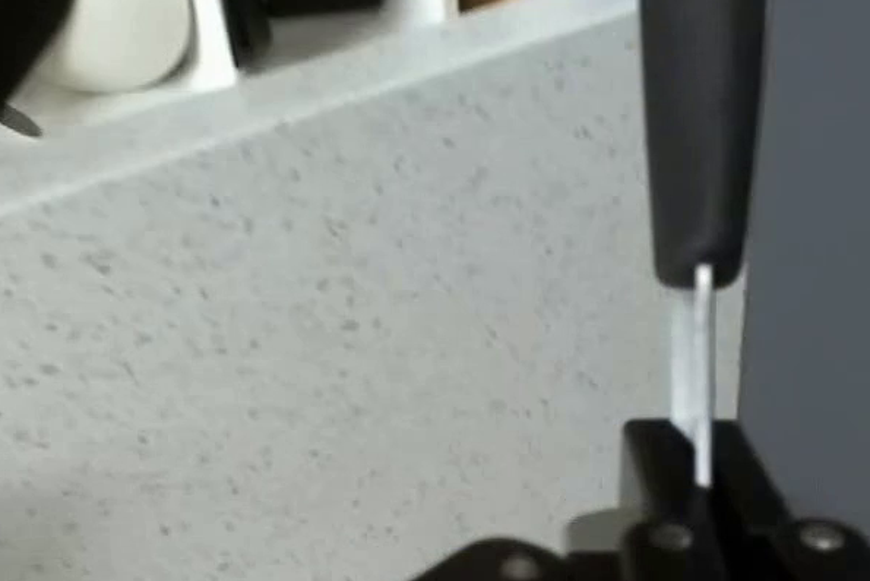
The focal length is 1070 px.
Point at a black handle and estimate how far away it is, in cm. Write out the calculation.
Position in the image: (689, 190)
Edges: (644, 65), (761, 65)
Span in the image = 761 - 644 = 117 px
Real span ≈ 1.5 cm
Distance = focal length * real span / span in the image = 1070 * 1.5 / 117 = 13.7 cm
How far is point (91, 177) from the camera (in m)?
0.29
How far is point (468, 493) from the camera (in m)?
0.42
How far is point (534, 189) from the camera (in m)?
0.37
